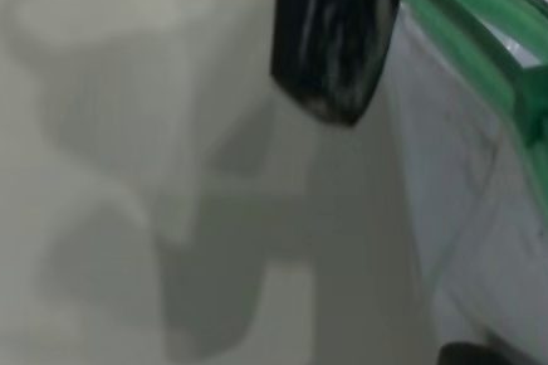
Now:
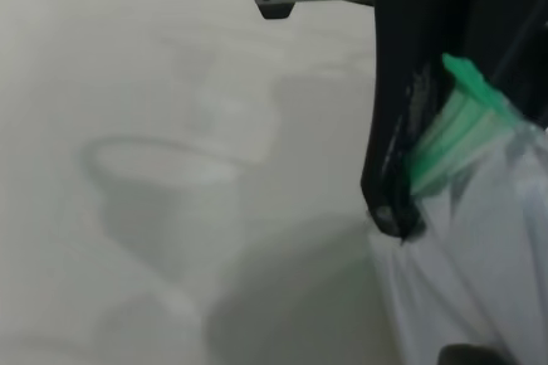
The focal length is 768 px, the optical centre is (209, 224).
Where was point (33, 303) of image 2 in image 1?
out of view
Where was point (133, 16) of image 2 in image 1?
out of view
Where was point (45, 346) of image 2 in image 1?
out of view
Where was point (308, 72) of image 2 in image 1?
out of view
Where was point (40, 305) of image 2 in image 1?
out of view
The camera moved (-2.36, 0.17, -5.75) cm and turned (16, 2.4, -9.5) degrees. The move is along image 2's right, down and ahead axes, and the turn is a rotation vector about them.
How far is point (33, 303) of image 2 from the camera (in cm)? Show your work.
Match in image 1: out of view, so can't triangulate
Depth by eye ≈ 26.5 cm
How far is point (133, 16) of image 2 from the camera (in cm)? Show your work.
Match in image 1: out of view, so can't triangulate
Depth by eye ≈ 36.7 cm
